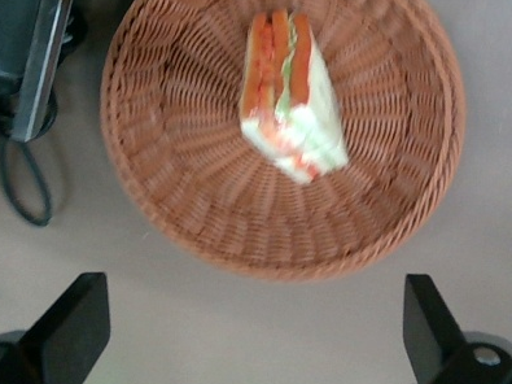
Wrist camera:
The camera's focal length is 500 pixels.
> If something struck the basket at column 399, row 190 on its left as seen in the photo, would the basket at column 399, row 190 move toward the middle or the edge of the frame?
the edge
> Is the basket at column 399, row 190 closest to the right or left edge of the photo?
right
